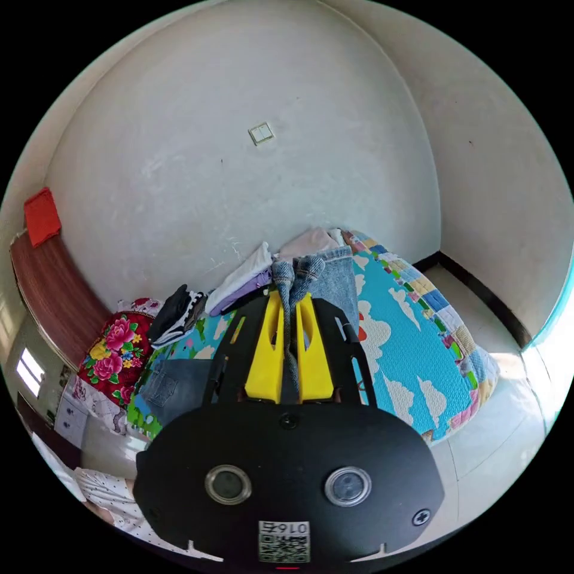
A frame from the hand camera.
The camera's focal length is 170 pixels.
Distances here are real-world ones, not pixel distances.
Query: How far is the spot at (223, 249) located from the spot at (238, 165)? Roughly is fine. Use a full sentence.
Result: From the spot at (223, 249) to the spot at (238, 165) it is 557mm.
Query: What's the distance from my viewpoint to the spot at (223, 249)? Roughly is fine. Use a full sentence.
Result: The spot at (223, 249) is at a depth of 1089mm.
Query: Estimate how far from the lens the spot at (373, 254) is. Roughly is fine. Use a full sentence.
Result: In camera coordinates, the spot at (373, 254) has a depth of 753mm.
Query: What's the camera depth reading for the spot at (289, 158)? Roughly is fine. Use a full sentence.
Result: Measured from the camera, the spot at (289, 158) is 819mm away.
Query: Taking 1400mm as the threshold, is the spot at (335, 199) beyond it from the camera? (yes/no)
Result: no
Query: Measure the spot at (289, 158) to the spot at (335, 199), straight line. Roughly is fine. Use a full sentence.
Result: The spot at (335, 199) lies at a distance from the spot at (289, 158) of about 399mm.
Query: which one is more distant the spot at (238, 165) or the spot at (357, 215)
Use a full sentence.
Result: Of the spot at (238, 165) and the spot at (357, 215), the more distant from the viewpoint is the spot at (357, 215).
